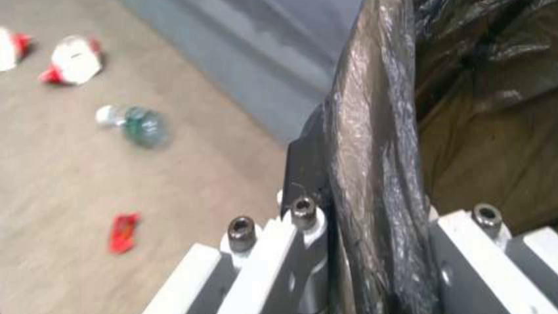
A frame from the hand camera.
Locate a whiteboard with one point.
This image doesn't seem to have a whiteboard in it.

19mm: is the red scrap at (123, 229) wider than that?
yes

